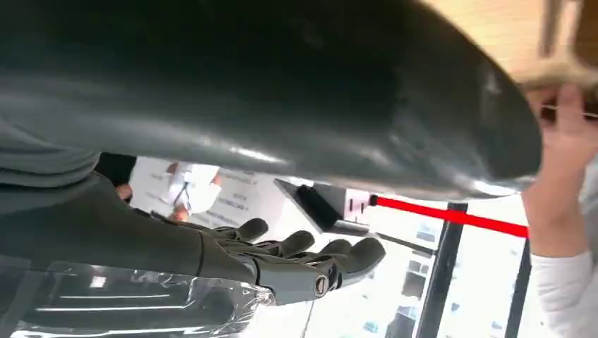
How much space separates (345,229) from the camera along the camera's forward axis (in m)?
1.108
